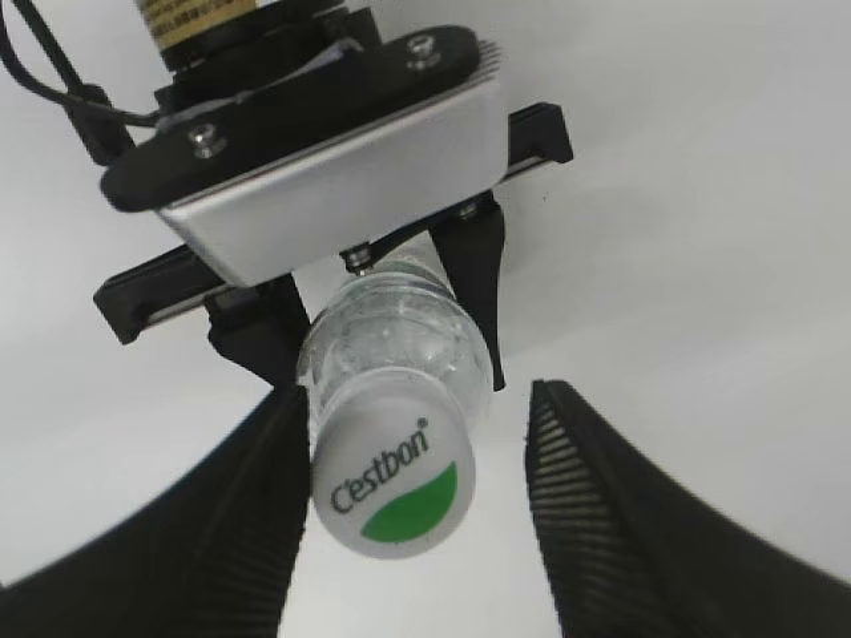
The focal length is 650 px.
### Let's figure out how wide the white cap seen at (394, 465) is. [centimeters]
2.8 cm

